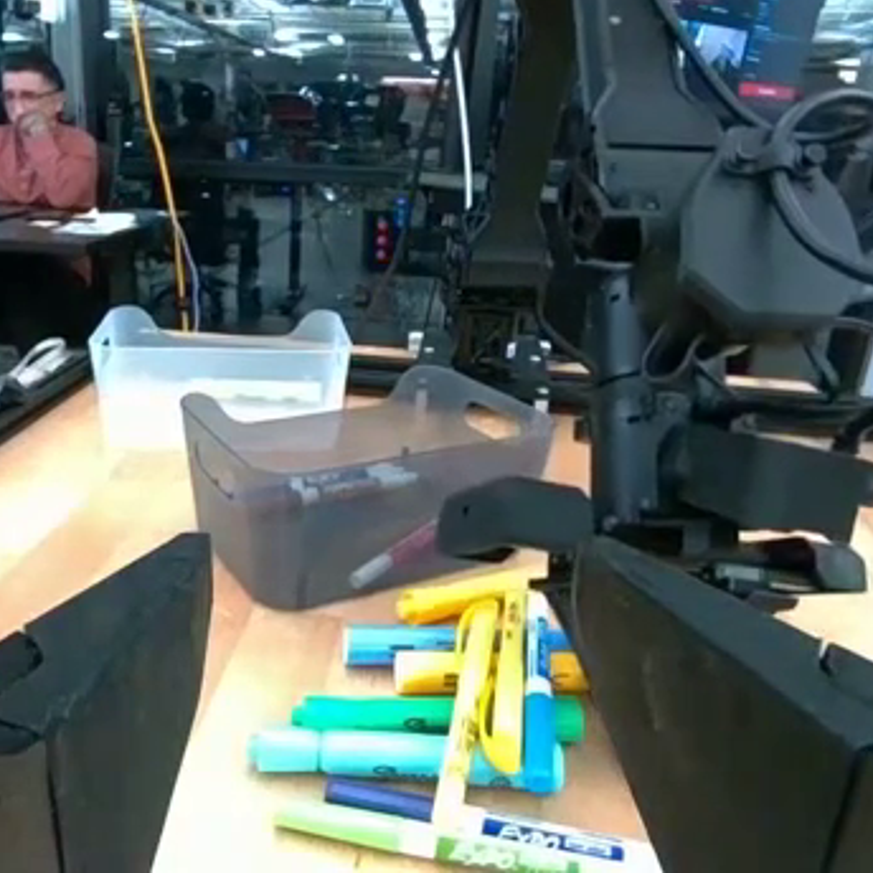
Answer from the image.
<question>Gripper frame: the blue marker pen located at (366, 754)'s up/down offset from the tool axis?
1: down 170 mm
2: up 170 mm</question>
<answer>1</answer>
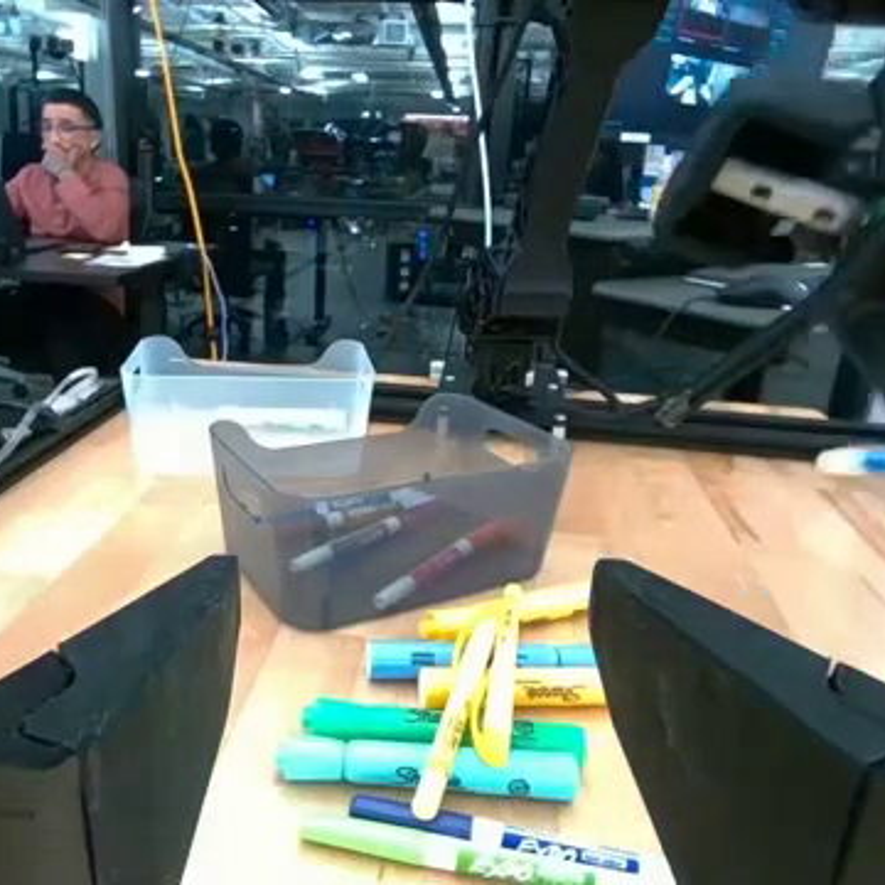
<question>Gripper frame: the blue marker located at (470, 827)'s up/down offset from the tool axis?
1: up 175 mm
2: down 175 mm</question>
<answer>2</answer>
